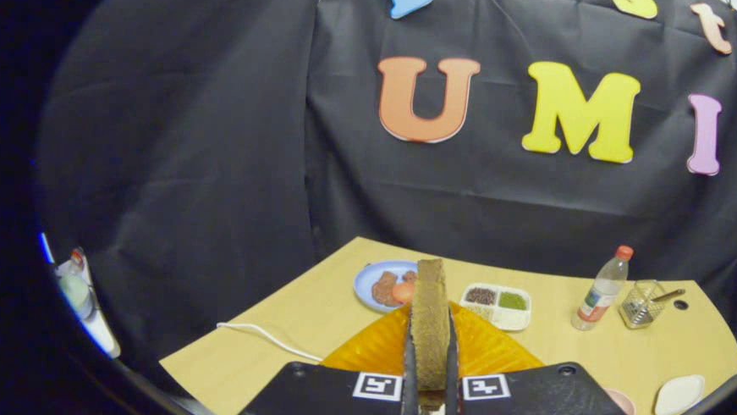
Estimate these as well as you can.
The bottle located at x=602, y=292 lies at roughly 0.339 m from the camera.
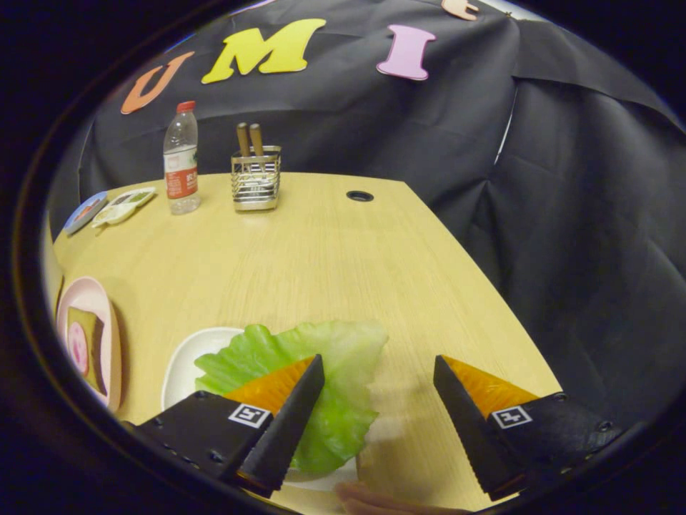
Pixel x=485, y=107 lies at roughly 0.476 m from the camera.
